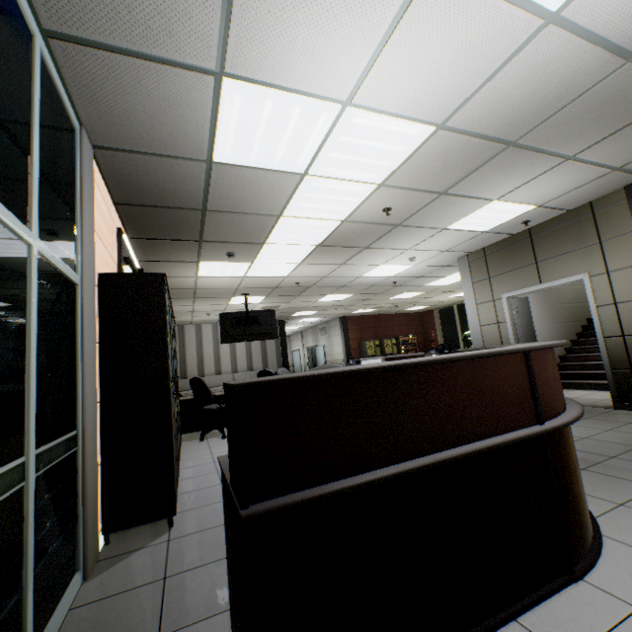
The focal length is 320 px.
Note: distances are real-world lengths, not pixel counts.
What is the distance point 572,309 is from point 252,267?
854 centimetres

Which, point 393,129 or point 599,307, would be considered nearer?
point 393,129

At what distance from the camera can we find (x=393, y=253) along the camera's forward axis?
6.63 m

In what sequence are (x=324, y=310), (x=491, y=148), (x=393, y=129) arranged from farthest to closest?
(x=324, y=310) → (x=491, y=148) → (x=393, y=129)

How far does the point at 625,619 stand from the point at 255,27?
356cm

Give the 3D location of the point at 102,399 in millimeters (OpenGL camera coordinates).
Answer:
(-1775, -693, -2623)

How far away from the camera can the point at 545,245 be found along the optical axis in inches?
226

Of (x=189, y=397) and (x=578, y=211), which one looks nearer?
(x=578, y=211)

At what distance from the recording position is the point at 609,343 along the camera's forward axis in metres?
4.94

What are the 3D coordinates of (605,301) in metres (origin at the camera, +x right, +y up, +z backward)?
(4.55, 0.22, -4.96)

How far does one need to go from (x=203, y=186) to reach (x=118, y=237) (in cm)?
127

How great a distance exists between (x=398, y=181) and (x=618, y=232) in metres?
3.71

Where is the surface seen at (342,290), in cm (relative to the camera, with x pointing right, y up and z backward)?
(81, 78, -978)

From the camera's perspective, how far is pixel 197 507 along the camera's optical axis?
3.02m

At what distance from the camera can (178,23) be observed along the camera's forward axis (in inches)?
73.0

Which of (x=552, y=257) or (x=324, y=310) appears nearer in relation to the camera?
(x=552, y=257)

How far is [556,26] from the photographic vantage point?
2137mm

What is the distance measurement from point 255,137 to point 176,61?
85 centimetres

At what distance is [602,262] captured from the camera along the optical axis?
4973 mm

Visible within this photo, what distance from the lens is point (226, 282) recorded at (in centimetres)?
746

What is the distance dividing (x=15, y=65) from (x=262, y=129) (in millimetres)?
1617

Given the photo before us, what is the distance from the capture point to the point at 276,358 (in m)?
14.2

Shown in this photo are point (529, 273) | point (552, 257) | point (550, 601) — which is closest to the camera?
point (550, 601)
